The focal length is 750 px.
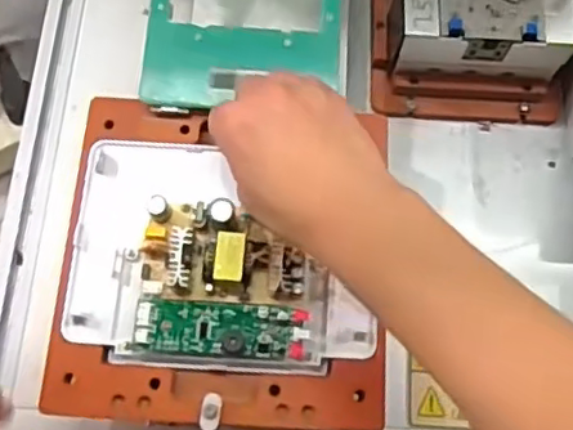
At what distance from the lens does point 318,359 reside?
45.9 centimetres

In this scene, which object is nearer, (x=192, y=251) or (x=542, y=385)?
(x=542, y=385)

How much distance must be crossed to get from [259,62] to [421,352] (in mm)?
239

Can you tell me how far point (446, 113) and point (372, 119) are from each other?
9.8 cm

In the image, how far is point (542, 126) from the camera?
0.564m

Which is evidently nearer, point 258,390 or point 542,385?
point 542,385

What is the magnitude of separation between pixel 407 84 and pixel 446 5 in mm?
68

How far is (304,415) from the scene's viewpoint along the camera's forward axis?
45.0 centimetres

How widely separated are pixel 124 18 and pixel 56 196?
0.517 feet

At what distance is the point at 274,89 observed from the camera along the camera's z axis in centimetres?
42.3

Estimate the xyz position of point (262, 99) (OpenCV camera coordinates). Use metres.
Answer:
(-0.014, -0.066, 0.419)

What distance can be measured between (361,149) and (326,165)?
2.3cm

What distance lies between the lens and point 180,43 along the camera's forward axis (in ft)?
1.594

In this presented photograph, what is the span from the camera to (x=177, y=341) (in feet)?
1.485

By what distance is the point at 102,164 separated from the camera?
486 millimetres

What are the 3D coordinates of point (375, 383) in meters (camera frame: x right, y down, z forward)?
(0.053, 0.099, 0.457)

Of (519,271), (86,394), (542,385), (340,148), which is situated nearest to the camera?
(542,385)

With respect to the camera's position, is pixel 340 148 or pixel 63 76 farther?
pixel 63 76

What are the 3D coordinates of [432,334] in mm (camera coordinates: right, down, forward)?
(62, 50, 325)

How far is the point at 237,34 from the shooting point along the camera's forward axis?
1.606ft

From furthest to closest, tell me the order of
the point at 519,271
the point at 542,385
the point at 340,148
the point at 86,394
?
1. the point at 519,271
2. the point at 86,394
3. the point at 340,148
4. the point at 542,385

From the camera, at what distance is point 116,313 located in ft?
1.522

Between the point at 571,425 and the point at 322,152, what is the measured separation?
172 mm
